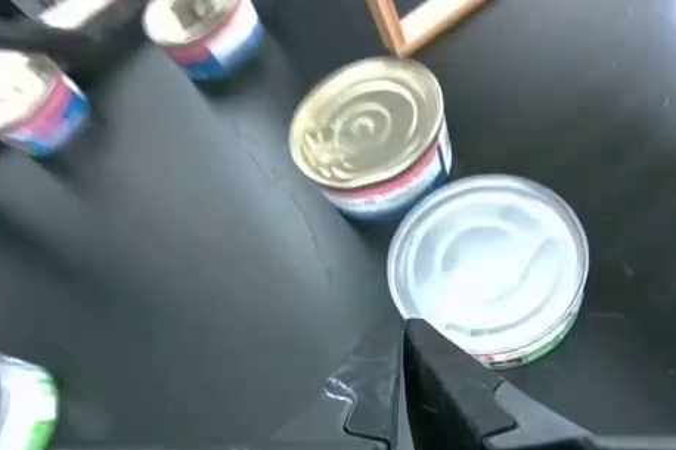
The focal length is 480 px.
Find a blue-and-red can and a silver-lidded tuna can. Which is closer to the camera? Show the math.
Blue-and-red can: at (205, 30), depth: about 37.3 cm
Silver-lidded tuna can: at (369, 139), depth: about 25.7 cm
Comparison: 25.7 < 37.3
Answer: silver-lidded tuna can
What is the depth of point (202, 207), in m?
0.347
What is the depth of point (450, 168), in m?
0.285
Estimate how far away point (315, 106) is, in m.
0.279
